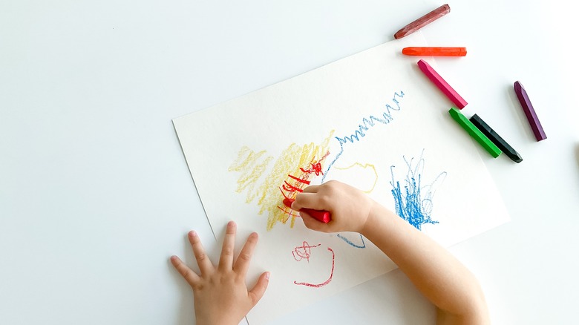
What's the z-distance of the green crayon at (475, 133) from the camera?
approximately 67.3 centimeters

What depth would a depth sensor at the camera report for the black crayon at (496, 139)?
approximately 68.0 centimeters

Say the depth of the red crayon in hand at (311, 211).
approximately 62.0 centimeters

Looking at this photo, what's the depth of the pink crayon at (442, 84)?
approximately 67.7 centimeters

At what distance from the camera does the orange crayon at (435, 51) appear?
approximately 68.4 centimeters

